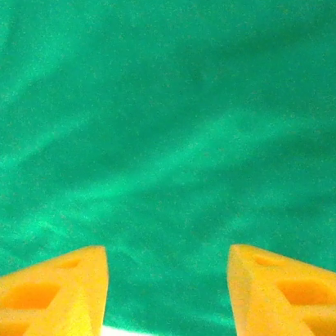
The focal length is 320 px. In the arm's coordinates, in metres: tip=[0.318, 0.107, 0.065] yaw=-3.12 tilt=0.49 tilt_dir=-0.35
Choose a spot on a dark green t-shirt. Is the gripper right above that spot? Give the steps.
Dark green t-shirt: at (165, 91)
Spot straight below the gripper: (220, 190)
Offset right in the image ≈ -0.024 m
Offset up in the image ≈ 0.043 m
Image right, in the arm's axes = (cos(yaw), sin(yaw)) = (cos(-3.12), sin(-3.12)) = (-1.000, -0.022)
Image up, in the arm's axes = (-sin(yaw), cos(yaw)) = (0.022, -1.000)
Move = offset right * image right + offset up * image up = -0.024 * (-1.000, -0.022) + 0.043 * (0.022, -1.000) = (0.025, -0.042) m
New position = tip + move = (0.318, 0.107) + (0.025, -0.042) = (0.343, 0.065) m
Distance to move = sqrt(0.025^2 + (-0.042)^2) = 0.049 m
Lined up (within 0.02 m)? 0.049 >= 0.02, so no
